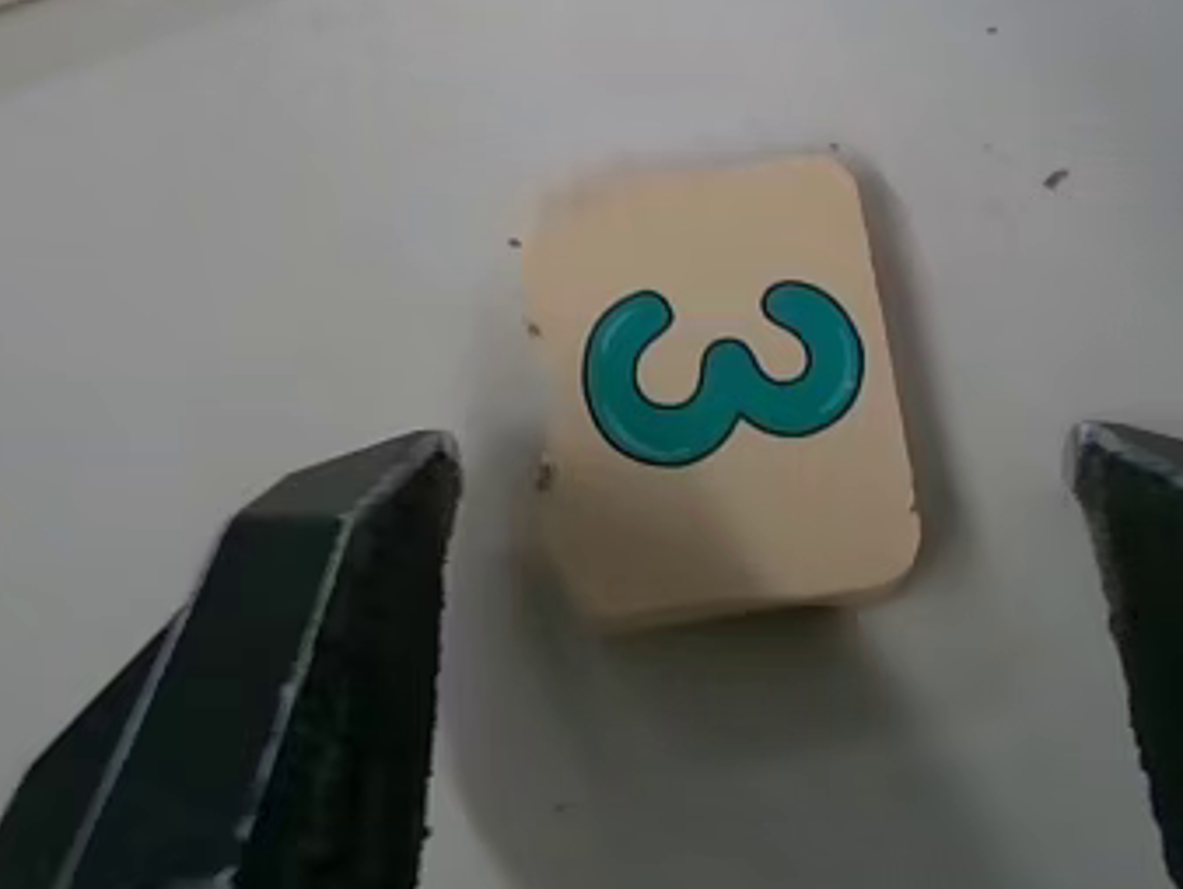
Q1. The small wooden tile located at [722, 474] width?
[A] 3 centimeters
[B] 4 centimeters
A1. A

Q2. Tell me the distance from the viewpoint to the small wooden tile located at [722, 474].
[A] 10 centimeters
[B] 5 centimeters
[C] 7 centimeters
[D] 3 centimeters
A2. A

